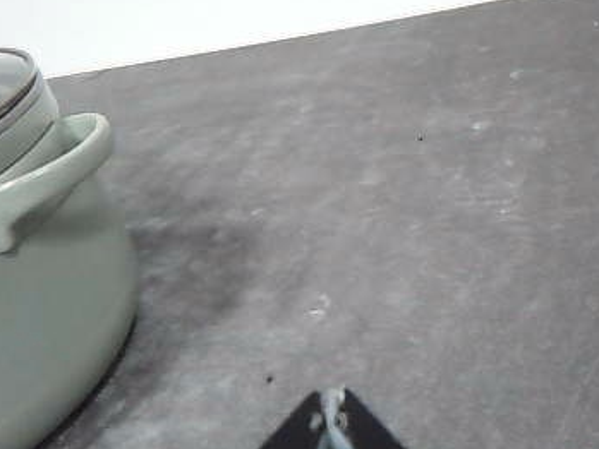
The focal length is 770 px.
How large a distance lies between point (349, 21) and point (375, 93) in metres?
0.205

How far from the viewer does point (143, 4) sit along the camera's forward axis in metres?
0.854

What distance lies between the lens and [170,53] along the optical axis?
34.51 inches

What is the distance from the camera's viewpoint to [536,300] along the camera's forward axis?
0.342m

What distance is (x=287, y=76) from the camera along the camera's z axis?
0.710 metres

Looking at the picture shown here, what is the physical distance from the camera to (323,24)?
80.6 centimetres

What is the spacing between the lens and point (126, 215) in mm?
546

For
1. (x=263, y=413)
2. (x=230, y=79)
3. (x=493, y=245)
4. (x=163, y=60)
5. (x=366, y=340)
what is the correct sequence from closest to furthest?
(x=263, y=413) → (x=366, y=340) → (x=493, y=245) → (x=230, y=79) → (x=163, y=60)

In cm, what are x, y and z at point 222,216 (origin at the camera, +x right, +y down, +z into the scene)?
(-5.0, -0.5, 50.2)

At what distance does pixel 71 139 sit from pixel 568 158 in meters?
0.274

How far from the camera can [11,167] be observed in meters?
0.308

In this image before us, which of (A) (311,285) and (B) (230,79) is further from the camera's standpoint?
(B) (230,79)

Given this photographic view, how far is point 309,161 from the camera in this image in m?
0.541

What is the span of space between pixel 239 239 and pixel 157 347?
0.329 feet

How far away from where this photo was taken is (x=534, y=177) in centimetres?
43.7

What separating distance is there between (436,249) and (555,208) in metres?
0.066

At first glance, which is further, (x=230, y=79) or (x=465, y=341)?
(x=230, y=79)

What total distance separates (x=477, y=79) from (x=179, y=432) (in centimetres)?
37.2

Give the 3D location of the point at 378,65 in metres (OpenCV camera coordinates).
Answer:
(0.068, -0.136, 0.668)

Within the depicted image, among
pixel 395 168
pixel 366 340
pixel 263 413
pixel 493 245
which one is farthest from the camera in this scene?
pixel 395 168

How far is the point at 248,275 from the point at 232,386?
0.093m

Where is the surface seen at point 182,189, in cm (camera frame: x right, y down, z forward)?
(-8.3, -2.5, 55.9)

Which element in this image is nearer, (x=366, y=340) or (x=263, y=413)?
(x=263, y=413)
